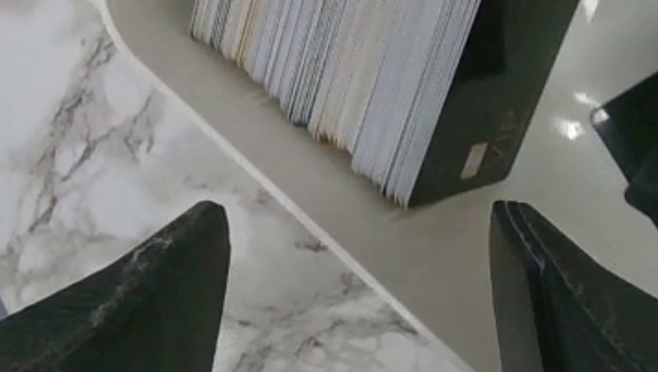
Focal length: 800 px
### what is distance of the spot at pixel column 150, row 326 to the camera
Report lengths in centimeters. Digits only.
10.3

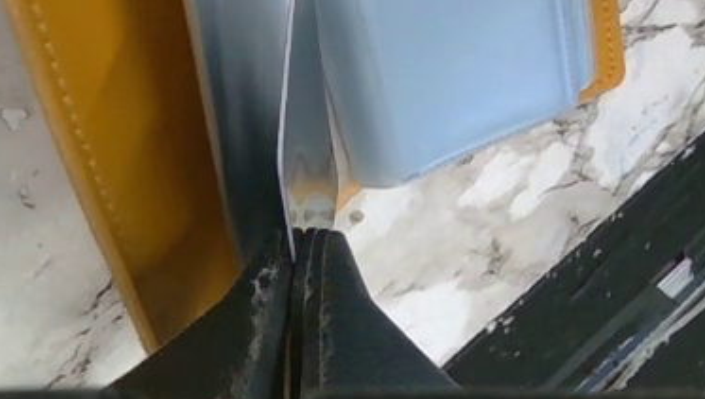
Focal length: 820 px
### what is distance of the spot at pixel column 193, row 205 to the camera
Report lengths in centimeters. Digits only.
14.8

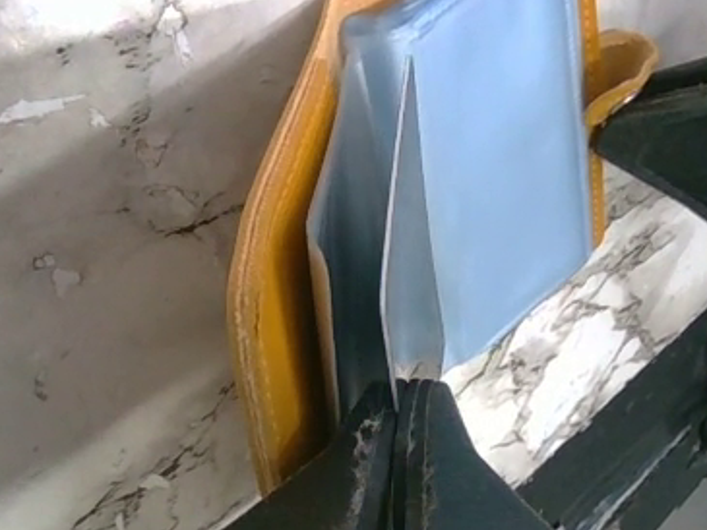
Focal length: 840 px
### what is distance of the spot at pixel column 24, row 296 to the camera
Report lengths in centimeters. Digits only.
13.5

